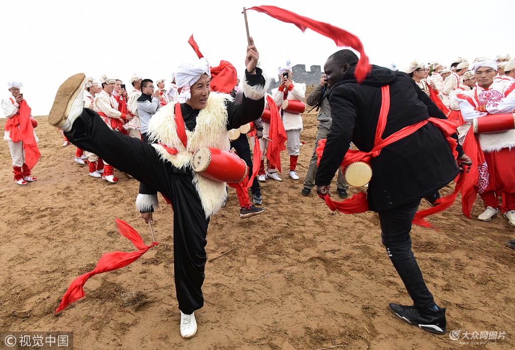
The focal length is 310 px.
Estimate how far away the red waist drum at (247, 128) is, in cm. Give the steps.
Edge pixels: (240, 131), (255, 125)
Actual size: about 24.6 cm
Size in the image = sqrt((255 - 240)^2 + (131 - 125)^2) = 16 px
Depth = focal length * actual size / size in the image = 310 * 24.6 / 16 = 476.6 cm
